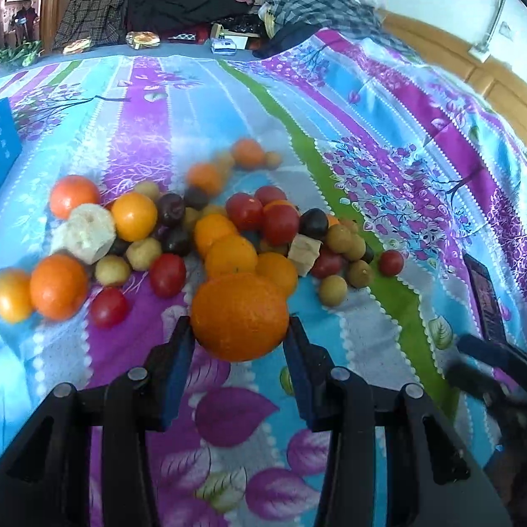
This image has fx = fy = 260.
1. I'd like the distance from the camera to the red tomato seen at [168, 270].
~17cm
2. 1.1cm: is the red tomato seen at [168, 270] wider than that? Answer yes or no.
yes
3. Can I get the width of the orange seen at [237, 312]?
~4cm
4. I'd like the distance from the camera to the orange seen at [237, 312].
~10cm
